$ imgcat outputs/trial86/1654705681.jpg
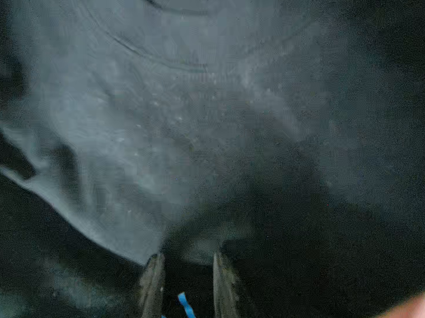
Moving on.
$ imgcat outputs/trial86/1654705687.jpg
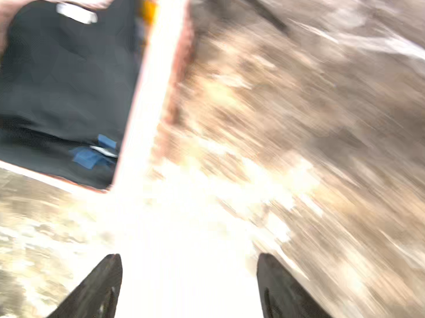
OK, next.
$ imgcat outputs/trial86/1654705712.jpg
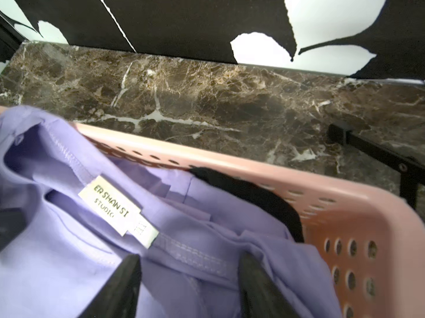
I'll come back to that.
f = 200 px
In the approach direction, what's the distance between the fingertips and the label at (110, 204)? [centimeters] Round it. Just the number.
3
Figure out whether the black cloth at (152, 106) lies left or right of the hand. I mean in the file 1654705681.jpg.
left
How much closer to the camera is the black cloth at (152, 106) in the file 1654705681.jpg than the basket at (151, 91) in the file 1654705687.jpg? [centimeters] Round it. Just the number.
10
